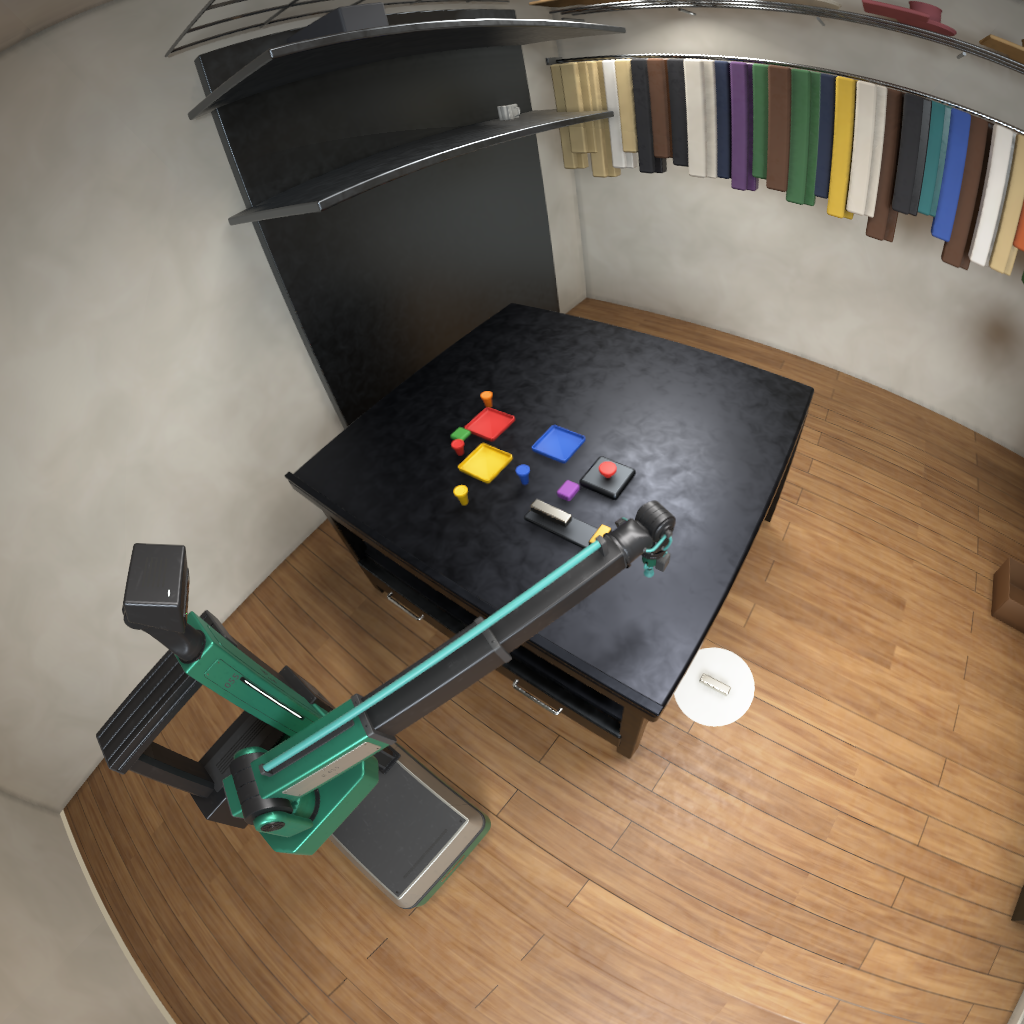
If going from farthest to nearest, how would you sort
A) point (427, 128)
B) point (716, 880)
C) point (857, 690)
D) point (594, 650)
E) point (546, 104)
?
point (546, 104), point (427, 128), point (857, 690), point (716, 880), point (594, 650)

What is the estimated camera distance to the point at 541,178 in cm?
287.5

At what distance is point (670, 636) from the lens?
1.185 m

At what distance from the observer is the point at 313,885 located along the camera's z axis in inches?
59.79

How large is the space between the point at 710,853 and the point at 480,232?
11.135 feet

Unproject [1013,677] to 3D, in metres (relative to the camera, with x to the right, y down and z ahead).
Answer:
(2.521, 0.832, 1.446)

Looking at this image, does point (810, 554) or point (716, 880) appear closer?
point (716, 880)

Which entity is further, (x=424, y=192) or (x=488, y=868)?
(x=424, y=192)

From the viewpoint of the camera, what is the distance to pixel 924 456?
7.931ft

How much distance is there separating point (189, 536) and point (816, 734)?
3.038 m

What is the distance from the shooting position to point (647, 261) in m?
3.517

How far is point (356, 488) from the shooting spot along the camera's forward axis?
1721 millimetres

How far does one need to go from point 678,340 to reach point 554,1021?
4152 mm

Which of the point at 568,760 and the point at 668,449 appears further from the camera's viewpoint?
the point at 568,760

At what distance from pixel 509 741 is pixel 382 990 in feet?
4.005

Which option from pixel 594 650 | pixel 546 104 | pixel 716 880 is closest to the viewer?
pixel 594 650

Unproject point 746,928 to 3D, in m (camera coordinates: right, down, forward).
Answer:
(0.859, 1.526, 1.199)

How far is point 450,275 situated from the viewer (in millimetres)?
2683

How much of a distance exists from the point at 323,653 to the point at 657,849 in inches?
69.32

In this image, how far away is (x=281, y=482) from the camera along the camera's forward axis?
248.6 centimetres

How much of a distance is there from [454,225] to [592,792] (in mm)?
2952

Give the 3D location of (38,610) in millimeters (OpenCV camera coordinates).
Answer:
(-2182, 454, 1489)

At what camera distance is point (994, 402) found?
2.223 meters
